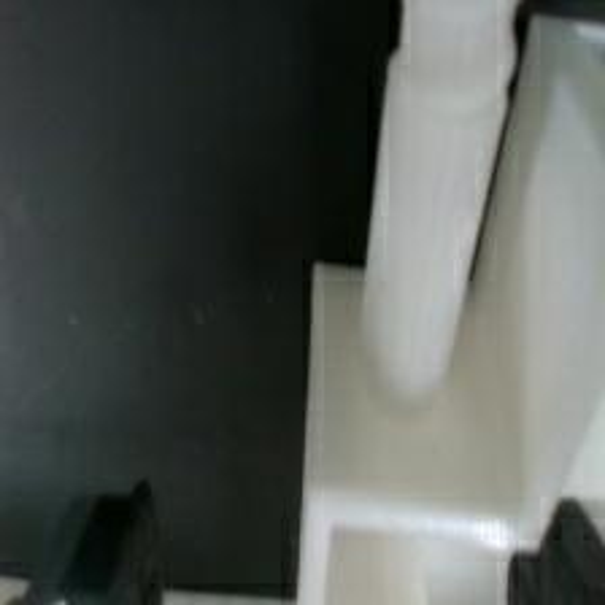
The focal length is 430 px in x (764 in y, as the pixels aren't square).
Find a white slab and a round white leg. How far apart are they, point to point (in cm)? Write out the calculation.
White slab: pixel (465, 433), depth ≈ 6.9 cm
Round white leg: pixel (433, 217), depth ≈ 5.7 cm
Gap across the image ≈ 2.0 cm
Depth gap = 6.9 - 5.7 = 1.2 cm
Straight-line distance = sqrt(gap across the image^2 + depth gap^2) = sqrt(2.0^2 + 1.2^2) = 2.3 cm
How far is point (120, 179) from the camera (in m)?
0.079
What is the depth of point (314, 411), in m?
0.071
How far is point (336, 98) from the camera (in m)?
0.071
